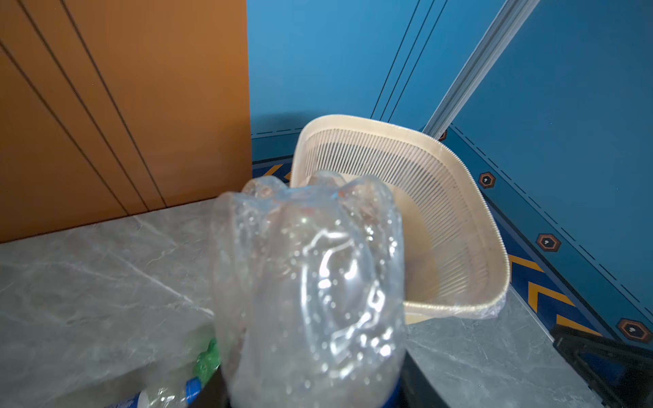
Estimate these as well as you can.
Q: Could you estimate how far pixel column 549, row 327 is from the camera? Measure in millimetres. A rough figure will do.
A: 592 mm
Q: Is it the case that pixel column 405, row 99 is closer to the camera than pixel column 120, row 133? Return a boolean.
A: False
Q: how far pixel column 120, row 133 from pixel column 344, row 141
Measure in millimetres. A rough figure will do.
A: 371 mm
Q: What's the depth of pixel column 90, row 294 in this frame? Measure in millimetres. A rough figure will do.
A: 404 mm
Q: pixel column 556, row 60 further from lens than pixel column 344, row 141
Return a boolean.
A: True
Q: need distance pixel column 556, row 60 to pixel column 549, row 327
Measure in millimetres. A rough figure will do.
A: 602 mm
